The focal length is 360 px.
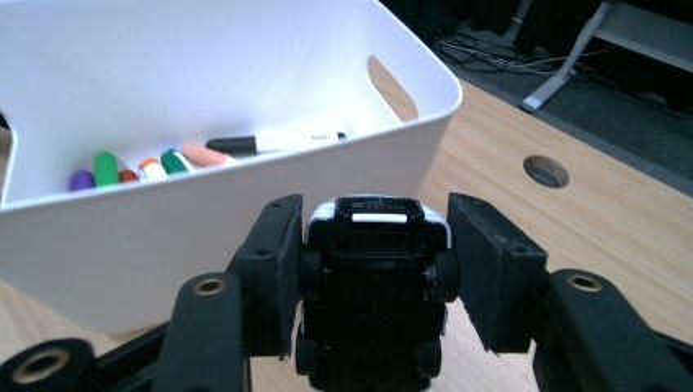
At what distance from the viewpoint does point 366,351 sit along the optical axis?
91mm

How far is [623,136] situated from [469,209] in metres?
1.917

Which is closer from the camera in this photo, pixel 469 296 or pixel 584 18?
pixel 469 296

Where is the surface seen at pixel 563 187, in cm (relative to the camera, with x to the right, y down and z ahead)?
(23.4, -1.0, 38.1)

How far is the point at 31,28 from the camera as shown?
0.225 metres

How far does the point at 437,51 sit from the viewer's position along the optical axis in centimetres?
187.0

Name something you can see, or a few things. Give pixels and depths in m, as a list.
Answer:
- markers (147, 167): 0.301 m
- small black toy car (371, 286): 0.089 m

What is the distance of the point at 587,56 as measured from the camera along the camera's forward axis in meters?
1.811

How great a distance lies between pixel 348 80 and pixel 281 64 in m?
0.061

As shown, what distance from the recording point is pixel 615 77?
5.902ft

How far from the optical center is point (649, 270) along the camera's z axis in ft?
1.032

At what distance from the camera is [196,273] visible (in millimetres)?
203

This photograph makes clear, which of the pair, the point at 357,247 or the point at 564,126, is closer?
the point at 357,247

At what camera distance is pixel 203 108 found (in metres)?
0.319

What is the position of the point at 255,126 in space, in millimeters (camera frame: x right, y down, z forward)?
(-90, -69, 354)

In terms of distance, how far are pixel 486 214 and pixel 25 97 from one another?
0.297 metres

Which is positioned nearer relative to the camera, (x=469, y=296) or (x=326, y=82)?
(x=469, y=296)

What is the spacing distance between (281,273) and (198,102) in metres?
0.286
